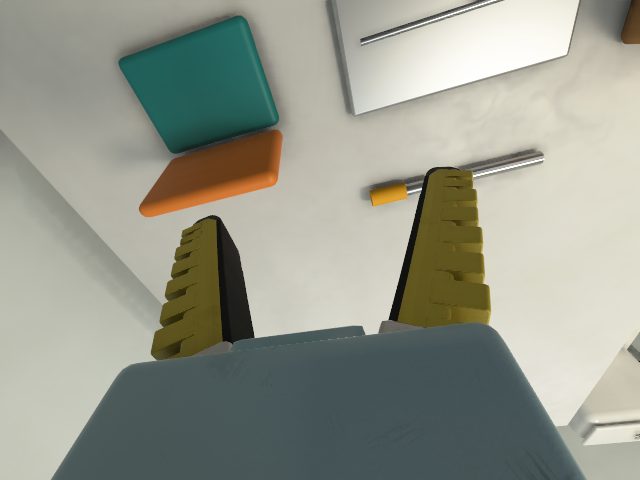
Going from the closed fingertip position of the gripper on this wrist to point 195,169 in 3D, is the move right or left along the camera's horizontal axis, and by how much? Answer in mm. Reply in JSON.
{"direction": "left", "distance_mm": 129}

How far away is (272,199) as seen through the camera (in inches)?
14.53

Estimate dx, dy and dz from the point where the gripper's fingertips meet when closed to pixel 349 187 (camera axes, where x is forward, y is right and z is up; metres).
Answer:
(0.219, 0.039, 0.059)

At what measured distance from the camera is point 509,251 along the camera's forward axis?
16.70 inches

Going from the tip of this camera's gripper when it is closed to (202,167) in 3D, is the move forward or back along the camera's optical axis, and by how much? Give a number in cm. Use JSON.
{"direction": "forward", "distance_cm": 13.1}

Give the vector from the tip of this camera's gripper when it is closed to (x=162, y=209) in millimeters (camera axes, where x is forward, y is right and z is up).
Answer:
(107, -148, 16)

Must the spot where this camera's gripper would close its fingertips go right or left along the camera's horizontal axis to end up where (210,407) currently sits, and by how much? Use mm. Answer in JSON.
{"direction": "left", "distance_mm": 20}

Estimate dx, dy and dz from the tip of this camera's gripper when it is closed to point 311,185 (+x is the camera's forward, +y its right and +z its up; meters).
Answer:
(0.217, -0.013, 0.061)

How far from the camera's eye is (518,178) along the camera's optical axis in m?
0.352

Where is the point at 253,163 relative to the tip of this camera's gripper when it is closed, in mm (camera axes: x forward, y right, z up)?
(107, -63, 59)

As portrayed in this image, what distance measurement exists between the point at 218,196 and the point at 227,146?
0.084m

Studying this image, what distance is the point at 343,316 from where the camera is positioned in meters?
0.518

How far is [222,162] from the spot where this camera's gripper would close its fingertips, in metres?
0.174

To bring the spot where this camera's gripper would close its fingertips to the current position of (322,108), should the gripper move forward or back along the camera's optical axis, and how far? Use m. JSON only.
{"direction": "forward", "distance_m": 0.162}

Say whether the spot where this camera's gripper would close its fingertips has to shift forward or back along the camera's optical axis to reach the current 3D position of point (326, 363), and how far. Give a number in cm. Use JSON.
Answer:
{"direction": "back", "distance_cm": 9.2}

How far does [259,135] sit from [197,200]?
0.103 meters

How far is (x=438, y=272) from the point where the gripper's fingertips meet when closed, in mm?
78

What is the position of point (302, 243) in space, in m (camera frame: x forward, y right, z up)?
(0.414, -0.027, -0.005)

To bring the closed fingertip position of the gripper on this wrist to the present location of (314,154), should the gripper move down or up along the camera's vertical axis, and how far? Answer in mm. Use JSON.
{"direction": "up", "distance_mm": 95}

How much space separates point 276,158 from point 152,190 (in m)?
0.130
